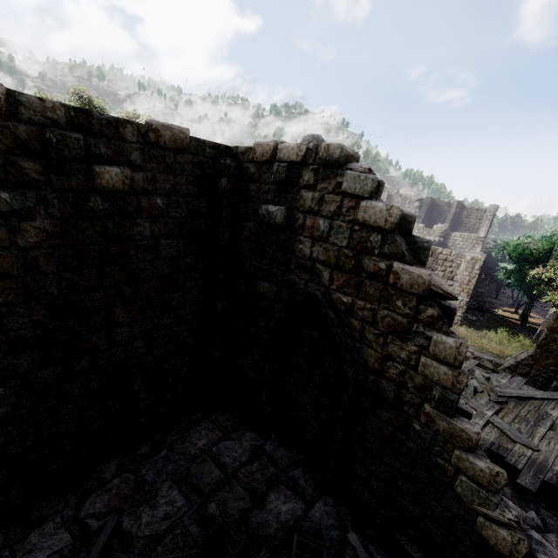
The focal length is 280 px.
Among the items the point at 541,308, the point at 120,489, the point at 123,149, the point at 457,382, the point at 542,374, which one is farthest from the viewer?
the point at 541,308

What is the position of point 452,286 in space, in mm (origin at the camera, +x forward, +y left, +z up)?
(23094, -14325, -613)

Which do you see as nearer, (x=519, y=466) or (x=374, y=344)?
(x=374, y=344)

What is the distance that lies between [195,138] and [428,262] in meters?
23.4

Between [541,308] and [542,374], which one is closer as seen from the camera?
[542,374]

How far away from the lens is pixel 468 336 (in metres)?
20.6

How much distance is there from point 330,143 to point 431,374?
13.9 feet

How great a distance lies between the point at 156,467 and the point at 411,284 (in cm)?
649

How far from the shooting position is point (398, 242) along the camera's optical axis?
178 inches

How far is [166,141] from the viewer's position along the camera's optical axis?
16.6ft

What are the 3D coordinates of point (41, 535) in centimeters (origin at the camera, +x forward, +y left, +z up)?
(477, 406, -439)

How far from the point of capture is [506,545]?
163 inches

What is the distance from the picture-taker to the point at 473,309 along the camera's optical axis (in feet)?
98.8

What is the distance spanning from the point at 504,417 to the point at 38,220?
12997mm

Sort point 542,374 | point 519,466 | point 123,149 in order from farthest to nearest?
point 542,374
point 519,466
point 123,149

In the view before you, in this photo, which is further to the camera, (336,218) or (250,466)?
(250,466)

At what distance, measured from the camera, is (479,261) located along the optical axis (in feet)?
70.4

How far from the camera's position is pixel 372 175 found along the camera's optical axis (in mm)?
4594

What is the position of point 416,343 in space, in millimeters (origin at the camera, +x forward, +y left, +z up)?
(4582, -2255, -1052)

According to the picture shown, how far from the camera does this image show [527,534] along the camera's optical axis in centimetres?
435

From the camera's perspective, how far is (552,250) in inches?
1036

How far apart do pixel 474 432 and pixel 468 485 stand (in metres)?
0.94

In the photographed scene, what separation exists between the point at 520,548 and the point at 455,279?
21.8 meters
